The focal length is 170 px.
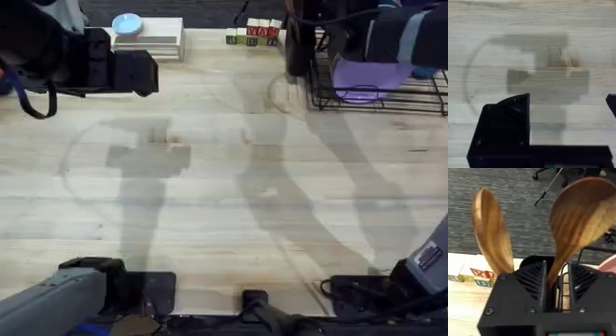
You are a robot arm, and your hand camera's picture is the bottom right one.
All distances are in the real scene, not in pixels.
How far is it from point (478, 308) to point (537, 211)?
165.6 centimetres

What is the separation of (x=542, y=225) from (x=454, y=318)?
151.0 cm

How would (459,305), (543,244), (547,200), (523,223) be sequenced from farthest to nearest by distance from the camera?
(547,200) > (523,223) > (543,244) > (459,305)

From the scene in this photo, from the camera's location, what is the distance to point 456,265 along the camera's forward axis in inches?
14.46

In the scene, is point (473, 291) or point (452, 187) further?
point (452, 187)

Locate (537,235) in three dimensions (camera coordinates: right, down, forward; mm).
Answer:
(60, -159, 1687)

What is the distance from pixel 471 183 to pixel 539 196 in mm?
827

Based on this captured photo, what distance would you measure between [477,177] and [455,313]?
87.70 inches

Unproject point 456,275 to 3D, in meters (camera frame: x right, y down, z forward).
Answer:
(-0.144, 0.045, 0.356)

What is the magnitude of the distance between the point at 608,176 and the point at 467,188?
6.670ft

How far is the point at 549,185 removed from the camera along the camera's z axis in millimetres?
2129

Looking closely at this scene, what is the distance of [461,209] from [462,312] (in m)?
1.730

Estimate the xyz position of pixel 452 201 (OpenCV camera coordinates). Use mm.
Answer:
(-836, -535, 1935)

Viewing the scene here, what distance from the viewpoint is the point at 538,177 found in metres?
2.288

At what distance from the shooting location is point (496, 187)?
2.133 meters

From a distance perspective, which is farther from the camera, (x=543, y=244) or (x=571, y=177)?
(x=571, y=177)

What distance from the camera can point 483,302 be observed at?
1.154ft

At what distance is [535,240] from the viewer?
1649 millimetres

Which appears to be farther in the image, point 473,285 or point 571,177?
point 571,177

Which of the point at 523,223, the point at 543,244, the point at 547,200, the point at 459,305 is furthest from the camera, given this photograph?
the point at 547,200

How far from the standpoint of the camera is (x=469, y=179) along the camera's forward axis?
2195 mm

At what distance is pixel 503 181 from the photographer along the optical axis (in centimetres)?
220.7

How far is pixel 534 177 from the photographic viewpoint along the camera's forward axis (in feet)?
7.342
